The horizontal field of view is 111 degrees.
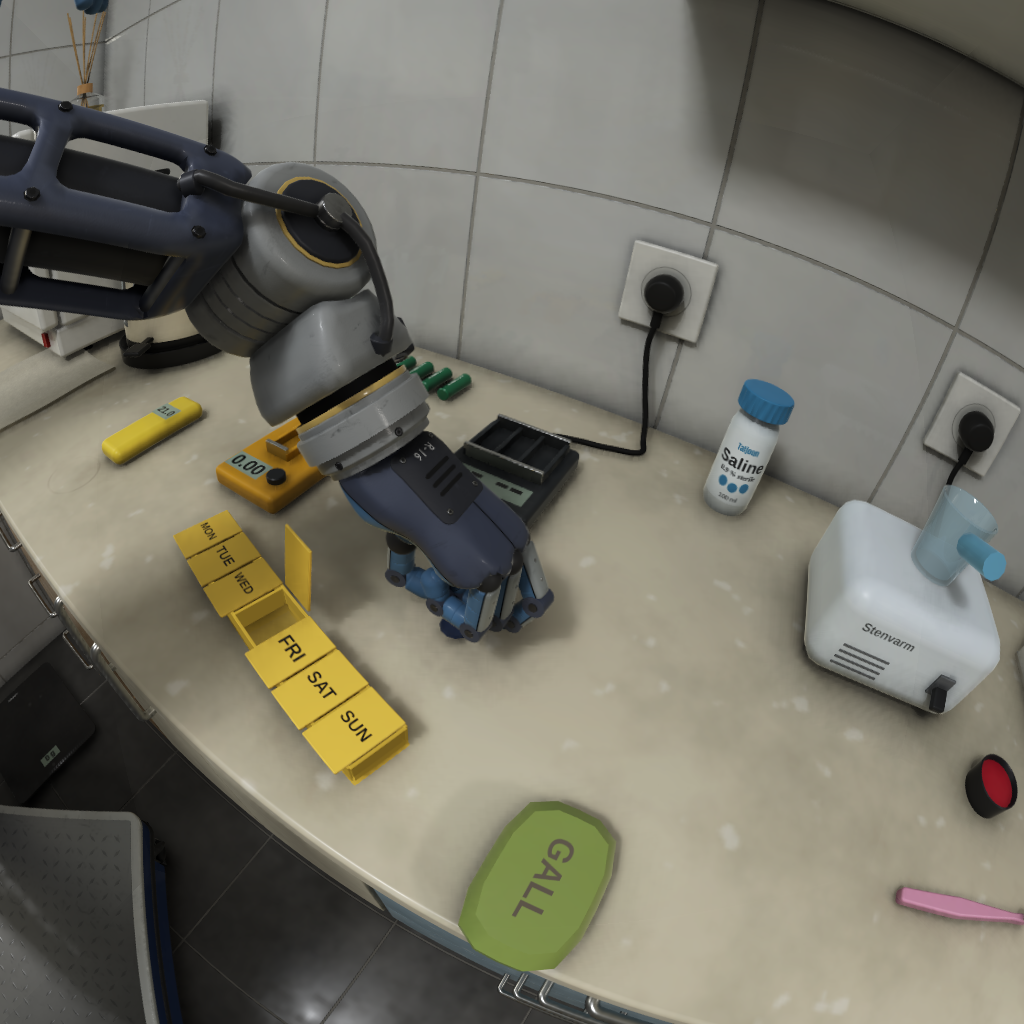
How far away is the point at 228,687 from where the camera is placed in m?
0.263

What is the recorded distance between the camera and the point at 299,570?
27.8 cm

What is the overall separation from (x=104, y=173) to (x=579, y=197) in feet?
1.453

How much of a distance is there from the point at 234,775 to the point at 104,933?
2.667 feet

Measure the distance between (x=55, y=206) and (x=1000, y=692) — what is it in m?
0.670

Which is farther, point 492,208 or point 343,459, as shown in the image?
point 492,208

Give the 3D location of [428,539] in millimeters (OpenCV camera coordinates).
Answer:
(-37, 12, 233)

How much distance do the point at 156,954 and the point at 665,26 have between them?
1.406 metres

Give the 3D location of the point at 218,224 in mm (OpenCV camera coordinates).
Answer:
(-106, -103, 151)

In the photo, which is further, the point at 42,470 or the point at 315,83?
the point at 315,83

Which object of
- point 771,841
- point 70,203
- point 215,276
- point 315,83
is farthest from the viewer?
point 315,83

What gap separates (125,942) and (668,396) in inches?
45.09

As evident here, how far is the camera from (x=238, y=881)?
2.498 ft

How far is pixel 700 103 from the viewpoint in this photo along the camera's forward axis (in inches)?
13.91

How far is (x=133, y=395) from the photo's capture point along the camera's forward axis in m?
0.489

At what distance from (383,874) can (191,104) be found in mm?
906

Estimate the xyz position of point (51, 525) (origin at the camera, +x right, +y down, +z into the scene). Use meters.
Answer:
(-0.386, 0.011, 0.325)

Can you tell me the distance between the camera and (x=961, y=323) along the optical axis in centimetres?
34.0

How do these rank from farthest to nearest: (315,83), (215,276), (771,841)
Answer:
(315,83) → (771,841) → (215,276)

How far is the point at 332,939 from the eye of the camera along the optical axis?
2.355ft

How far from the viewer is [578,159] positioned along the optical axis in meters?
0.435

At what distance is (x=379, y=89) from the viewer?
1.526 ft

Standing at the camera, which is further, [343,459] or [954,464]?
[954,464]
